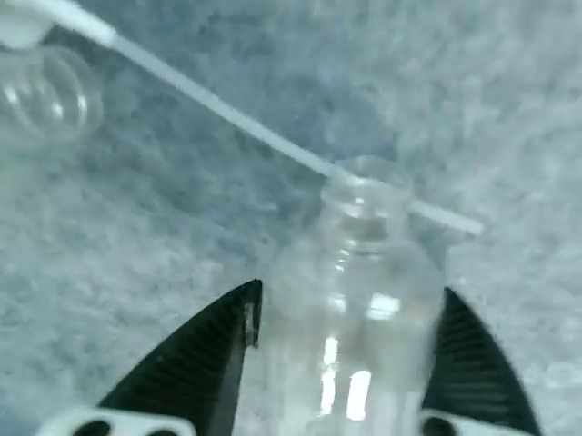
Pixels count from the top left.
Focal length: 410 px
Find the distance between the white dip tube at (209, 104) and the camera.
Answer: I'd estimate 10.2 cm.
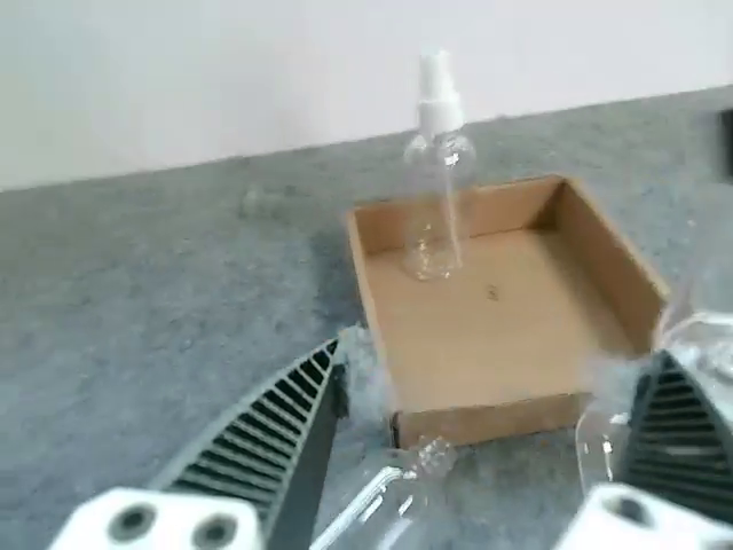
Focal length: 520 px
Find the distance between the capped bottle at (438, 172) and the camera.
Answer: I'd estimate 28.9 cm.
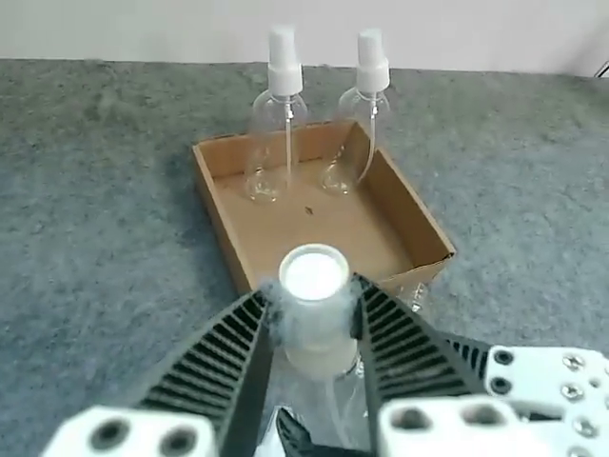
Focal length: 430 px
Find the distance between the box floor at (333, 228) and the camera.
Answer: I'd estimate 33.1 cm.
